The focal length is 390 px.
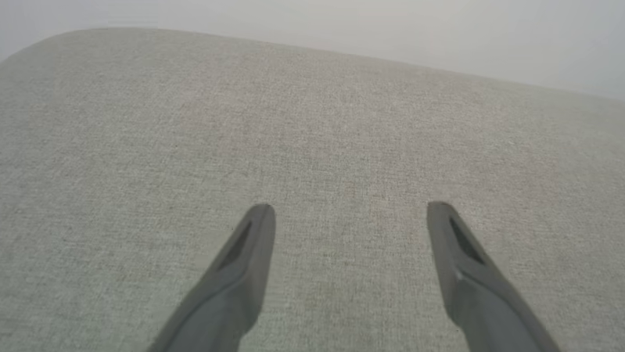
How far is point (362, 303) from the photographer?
0.606 ft

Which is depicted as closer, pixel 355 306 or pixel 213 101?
pixel 355 306

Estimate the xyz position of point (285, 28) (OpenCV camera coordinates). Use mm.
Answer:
(-43, -231, 591)

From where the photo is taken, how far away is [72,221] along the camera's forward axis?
0.213m

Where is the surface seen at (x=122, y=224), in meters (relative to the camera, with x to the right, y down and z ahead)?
(-0.099, 0.025, 0.213)

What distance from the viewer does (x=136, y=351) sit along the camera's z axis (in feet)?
0.556

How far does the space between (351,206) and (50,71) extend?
29.3 cm

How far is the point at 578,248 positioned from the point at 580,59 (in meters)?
0.522

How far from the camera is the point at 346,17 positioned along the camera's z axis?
0.570m

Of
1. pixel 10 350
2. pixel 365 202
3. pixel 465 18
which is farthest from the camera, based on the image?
pixel 465 18

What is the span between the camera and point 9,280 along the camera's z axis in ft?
0.618

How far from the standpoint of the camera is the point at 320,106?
11.91 inches

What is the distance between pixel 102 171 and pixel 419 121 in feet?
0.718

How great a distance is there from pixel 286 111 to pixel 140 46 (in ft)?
0.620

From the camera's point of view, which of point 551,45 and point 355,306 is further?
point 551,45

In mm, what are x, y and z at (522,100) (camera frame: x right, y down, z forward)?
(196, -71, 336)

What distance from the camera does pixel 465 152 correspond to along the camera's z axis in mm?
266

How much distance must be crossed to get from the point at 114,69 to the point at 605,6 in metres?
0.667

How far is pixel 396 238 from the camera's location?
0.210 m

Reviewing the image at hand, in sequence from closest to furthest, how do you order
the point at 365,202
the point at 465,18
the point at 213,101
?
the point at 365,202 → the point at 213,101 → the point at 465,18

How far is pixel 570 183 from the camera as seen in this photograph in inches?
9.84

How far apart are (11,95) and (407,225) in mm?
316

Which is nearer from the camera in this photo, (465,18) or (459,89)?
(459,89)
